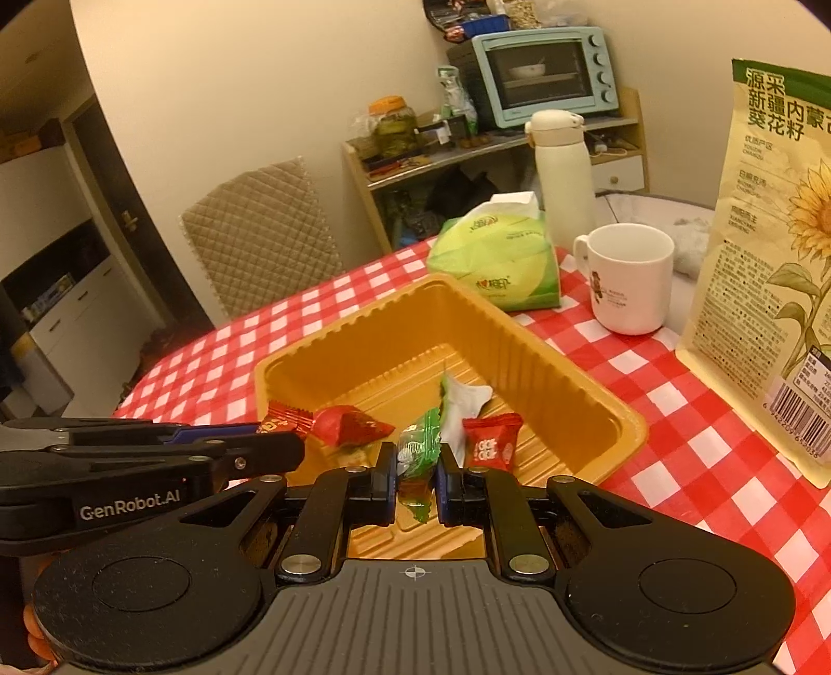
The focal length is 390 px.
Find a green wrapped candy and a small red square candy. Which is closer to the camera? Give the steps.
Green wrapped candy: at (418, 446), depth ≈ 12.6 cm
Small red square candy: at (491, 442), depth ≈ 25.2 cm
Compare the depths: 12.6 < 25.2
Closer: green wrapped candy
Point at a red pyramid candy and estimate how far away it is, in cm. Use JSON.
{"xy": [350, 425], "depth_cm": 30.7}
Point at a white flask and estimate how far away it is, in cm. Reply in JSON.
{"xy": [563, 166], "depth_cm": 39.0}
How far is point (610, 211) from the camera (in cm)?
54.5
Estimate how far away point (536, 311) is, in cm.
39.6
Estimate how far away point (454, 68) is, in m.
0.958
